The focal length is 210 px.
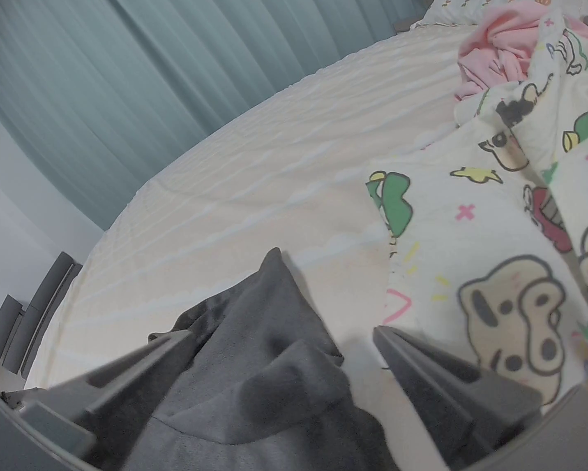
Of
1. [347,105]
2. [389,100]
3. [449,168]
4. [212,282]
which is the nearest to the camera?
[449,168]

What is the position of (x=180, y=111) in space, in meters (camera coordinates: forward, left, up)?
(1.086, 0.695, 0.769)

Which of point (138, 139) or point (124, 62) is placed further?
point (138, 139)

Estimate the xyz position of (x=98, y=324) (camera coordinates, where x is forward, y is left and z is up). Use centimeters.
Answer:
(26.4, 33.3, -15.9)

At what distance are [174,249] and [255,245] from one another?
6.25 inches

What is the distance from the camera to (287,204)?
216 millimetres

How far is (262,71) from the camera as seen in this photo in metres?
0.97

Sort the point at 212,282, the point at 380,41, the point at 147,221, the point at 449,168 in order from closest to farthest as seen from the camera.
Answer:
1. the point at 449,168
2. the point at 212,282
3. the point at 147,221
4. the point at 380,41

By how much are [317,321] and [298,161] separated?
207 mm

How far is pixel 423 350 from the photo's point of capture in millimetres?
68

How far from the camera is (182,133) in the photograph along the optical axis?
3.904 feet

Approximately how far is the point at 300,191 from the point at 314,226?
0.190ft

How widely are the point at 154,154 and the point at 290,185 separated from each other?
5.043ft

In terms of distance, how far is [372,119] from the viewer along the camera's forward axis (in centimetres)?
24.7

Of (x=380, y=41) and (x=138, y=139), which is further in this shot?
(x=138, y=139)

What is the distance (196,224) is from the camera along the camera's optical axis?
297 mm

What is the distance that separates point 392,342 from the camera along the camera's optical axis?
0.08m

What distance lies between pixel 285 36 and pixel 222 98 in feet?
1.64

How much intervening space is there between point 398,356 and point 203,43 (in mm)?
1412

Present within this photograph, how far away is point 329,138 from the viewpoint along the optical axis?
268 millimetres

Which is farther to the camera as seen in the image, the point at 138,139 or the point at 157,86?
the point at 138,139

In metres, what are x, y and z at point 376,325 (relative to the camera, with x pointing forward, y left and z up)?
(0.106, -0.044, -0.048)

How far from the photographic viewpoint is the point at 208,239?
0.25 m
